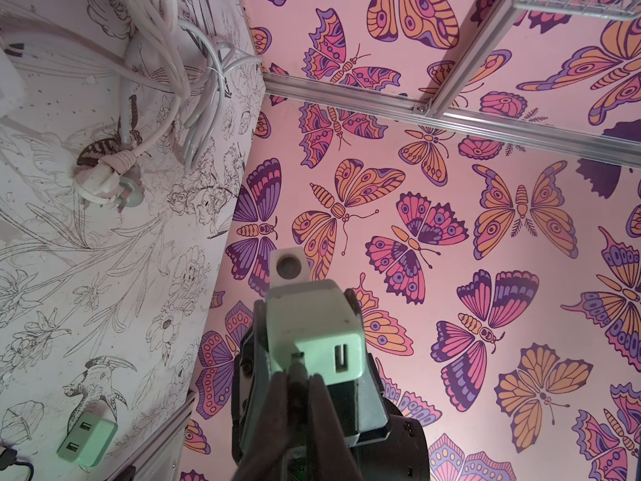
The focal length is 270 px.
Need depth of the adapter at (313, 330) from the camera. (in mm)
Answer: 114 millimetres
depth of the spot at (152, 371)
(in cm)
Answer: 41.6 centimetres
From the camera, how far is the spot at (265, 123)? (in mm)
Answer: 676 millimetres
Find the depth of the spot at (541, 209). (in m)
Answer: 0.655 metres
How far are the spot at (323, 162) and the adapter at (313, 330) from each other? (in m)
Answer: 0.594 metres
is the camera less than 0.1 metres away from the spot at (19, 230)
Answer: No
